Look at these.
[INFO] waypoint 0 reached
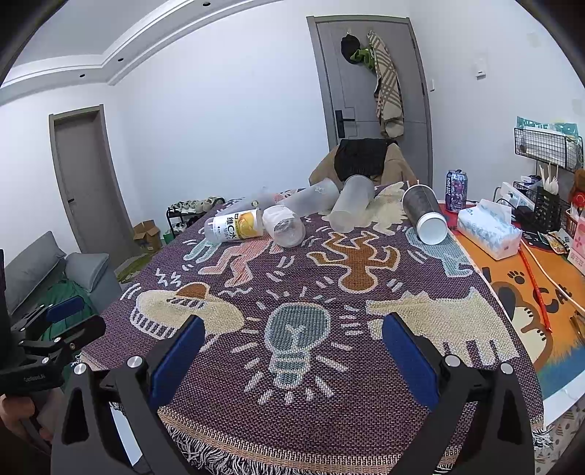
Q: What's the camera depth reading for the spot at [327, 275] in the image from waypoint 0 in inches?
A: Maybe 13.5 inches.
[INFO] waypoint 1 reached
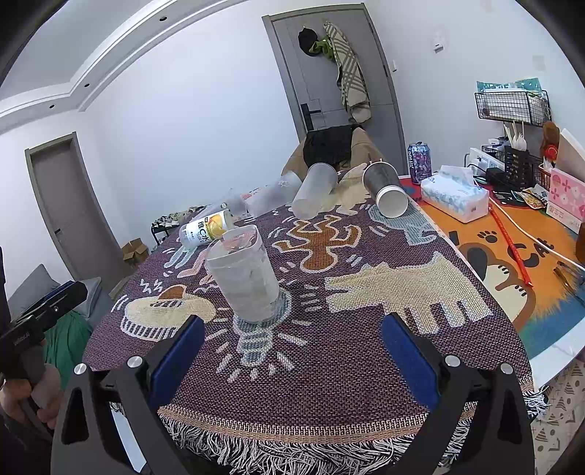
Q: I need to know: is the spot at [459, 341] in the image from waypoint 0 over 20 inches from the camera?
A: nope
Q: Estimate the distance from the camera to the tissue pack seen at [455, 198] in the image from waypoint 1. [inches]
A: Its depth is about 12.7 inches.
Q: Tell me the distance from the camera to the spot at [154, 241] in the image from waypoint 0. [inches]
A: It's about 92.9 inches away.
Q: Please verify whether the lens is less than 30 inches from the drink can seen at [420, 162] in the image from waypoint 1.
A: yep
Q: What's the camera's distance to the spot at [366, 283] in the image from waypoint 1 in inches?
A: 10.6 inches, roughly.
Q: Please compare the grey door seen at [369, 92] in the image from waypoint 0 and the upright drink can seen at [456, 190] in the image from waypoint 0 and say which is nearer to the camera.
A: I'd say the upright drink can.
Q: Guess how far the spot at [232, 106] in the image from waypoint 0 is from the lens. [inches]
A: 63.2 inches.
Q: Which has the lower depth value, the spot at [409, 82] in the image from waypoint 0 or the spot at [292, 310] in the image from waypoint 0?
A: The spot at [292, 310] in the image from waypoint 0.
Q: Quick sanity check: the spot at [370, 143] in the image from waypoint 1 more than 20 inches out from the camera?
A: yep
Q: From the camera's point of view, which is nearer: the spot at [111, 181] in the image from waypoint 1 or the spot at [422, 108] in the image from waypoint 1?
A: That's the spot at [422, 108] in the image from waypoint 1.
